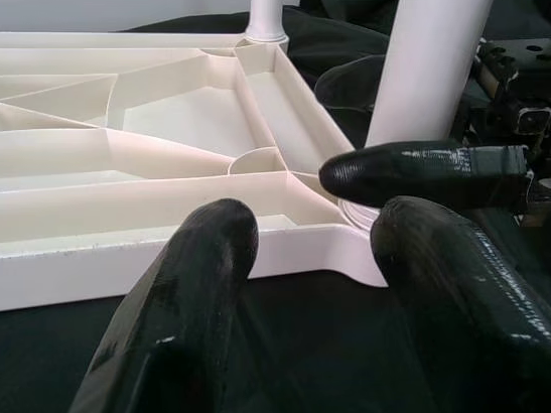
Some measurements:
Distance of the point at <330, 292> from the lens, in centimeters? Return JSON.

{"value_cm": 20.9}

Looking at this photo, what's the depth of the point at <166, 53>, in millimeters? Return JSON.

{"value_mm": 366}

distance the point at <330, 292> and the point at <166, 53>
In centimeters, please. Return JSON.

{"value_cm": 26.8}

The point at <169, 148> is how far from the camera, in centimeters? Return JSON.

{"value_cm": 23.8}

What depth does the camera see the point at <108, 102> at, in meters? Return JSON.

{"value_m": 0.298}

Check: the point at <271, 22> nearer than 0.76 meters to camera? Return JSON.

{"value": true}

